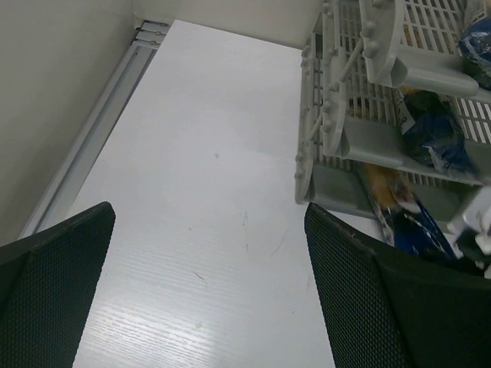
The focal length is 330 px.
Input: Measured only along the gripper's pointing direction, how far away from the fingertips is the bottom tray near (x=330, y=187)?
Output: 18.7 cm.
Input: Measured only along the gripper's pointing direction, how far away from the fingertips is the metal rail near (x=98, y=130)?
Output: 27.7 cm.
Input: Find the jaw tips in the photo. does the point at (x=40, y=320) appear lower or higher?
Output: Lower.
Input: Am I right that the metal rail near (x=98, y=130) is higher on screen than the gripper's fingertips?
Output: Yep.
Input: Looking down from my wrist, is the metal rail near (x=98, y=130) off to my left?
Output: Yep.
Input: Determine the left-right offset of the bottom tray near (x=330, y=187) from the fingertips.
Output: 15.3 cm right.
